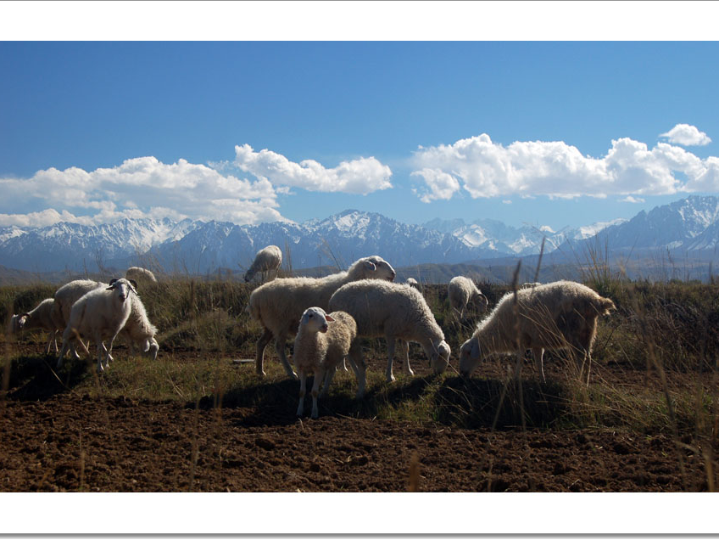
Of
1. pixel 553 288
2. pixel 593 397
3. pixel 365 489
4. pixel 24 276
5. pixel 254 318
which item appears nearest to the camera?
pixel 365 489

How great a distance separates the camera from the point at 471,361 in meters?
7.43

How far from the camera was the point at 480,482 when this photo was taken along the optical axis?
3.69 meters

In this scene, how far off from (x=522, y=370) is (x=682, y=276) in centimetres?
872

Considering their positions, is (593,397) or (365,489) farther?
(593,397)

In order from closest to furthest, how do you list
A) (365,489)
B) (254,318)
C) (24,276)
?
1. (365,489)
2. (254,318)
3. (24,276)

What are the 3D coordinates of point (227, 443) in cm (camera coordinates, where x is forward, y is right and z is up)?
(461, -116, -153)

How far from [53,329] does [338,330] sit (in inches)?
261

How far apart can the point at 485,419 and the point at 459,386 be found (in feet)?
4.10

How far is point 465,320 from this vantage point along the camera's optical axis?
1096 cm

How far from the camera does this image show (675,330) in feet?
25.1

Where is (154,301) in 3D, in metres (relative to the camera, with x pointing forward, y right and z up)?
(12.38, -4.83, -0.75)

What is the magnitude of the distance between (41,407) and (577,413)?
19.8ft

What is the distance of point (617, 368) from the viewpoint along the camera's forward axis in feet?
25.7

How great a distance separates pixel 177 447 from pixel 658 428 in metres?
4.32

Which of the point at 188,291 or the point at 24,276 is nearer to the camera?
the point at 188,291

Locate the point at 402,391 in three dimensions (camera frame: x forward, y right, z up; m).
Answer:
(6.69, 0.55, -1.57)

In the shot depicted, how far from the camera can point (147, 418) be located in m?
5.63

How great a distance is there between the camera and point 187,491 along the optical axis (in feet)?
11.6

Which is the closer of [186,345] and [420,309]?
[420,309]

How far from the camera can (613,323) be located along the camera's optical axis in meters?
9.41

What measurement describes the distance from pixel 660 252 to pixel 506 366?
465 centimetres

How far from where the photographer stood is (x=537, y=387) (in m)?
6.06
